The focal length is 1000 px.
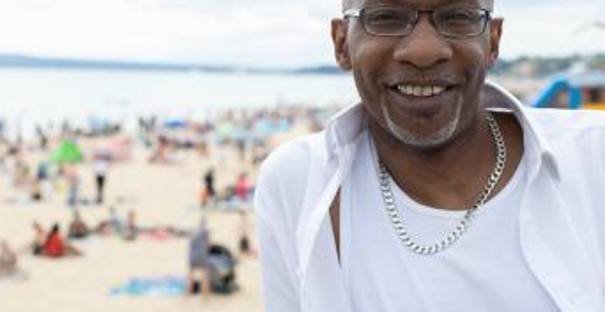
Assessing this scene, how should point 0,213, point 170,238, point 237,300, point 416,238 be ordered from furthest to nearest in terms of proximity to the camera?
point 0,213
point 170,238
point 237,300
point 416,238

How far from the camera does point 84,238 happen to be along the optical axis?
19046 mm

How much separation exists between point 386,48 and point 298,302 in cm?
37

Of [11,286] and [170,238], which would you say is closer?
[11,286]

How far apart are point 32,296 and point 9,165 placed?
20215 millimetres

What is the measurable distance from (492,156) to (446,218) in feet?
0.44

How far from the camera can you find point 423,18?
140 cm

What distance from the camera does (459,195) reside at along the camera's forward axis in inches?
55.5

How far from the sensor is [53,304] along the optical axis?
13.5 m

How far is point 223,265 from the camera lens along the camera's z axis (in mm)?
14000

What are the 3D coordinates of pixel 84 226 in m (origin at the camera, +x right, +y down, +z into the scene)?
(-4.28, 1.37, 19.25)

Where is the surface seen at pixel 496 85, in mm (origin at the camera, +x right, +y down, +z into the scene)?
(287, -104, 1530)

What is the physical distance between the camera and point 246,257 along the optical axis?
1714 centimetres

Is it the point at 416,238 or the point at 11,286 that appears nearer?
the point at 416,238

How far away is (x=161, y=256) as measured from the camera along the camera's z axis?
57.6ft

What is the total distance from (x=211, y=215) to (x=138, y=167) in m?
12.2

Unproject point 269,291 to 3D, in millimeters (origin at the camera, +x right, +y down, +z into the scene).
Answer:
(-47, 193, 1423)

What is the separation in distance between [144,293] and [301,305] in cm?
1306

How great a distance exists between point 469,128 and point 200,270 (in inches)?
497

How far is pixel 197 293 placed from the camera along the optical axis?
14.0 meters

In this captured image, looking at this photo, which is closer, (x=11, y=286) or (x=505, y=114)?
(x=505, y=114)

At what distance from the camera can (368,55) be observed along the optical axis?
1.42 m

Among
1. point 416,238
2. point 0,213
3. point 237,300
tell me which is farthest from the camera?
point 0,213
